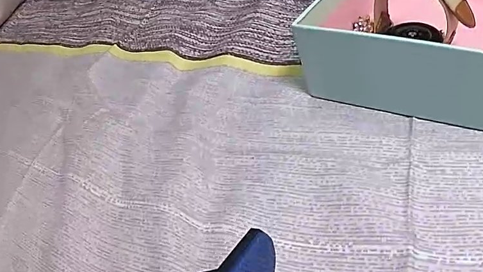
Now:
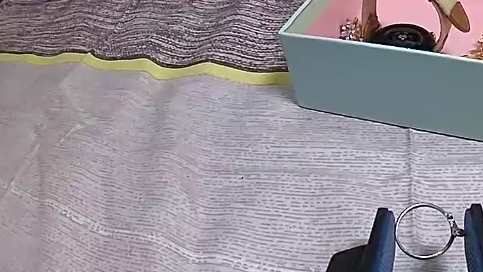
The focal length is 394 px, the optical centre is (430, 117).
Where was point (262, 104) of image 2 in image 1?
[276, 94]
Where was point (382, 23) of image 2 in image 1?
[394, 21]
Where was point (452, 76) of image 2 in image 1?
[455, 67]
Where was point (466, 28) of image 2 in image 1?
[471, 24]
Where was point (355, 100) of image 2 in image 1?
[362, 89]
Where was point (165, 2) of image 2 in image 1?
[189, 1]
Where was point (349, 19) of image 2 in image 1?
[361, 17]
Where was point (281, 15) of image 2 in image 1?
[298, 14]
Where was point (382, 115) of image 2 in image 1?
[388, 105]
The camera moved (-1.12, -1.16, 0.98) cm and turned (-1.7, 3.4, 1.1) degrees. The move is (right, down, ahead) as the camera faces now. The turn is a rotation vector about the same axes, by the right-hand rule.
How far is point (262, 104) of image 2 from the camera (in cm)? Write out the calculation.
Same point in image 1: (276, 94)
Lens distortion: too large to triangulate
Depth ≈ 20.5 cm
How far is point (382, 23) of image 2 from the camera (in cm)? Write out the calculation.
Same point in image 1: (394, 21)
Lens distortion: small
Without the rotation = (394, 21) rotated by (1.7, -3.4, -1.1) degrees = (368, 9)
Parallax in x = 368 - 382 = -14 px
Pixels from centre = 368 - 430 = -62 px
Depth = (focal length * move right - pixels from centre * move ahead) / parallax = (394 * (-1.12) - (-62) * 0.98) / (-14) = (-441.28 - (-60.76)) / (-14) = -380.52 / (-14) = 27.2 cm
